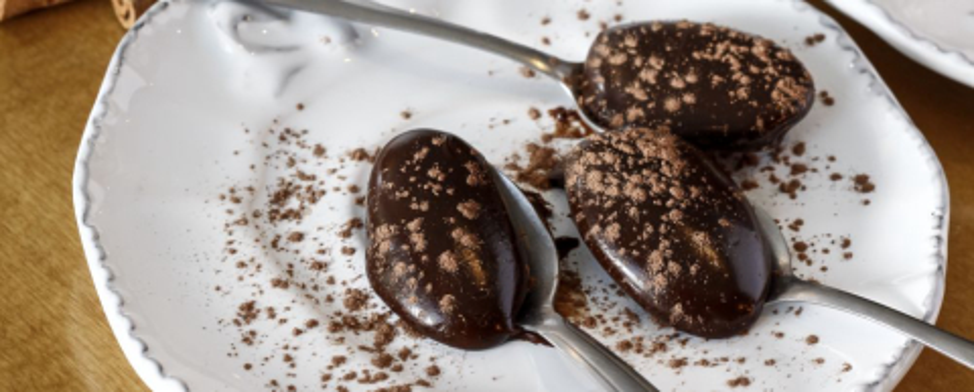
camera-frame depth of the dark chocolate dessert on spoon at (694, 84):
41.9 cm
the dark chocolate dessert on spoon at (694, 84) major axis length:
5.7 cm
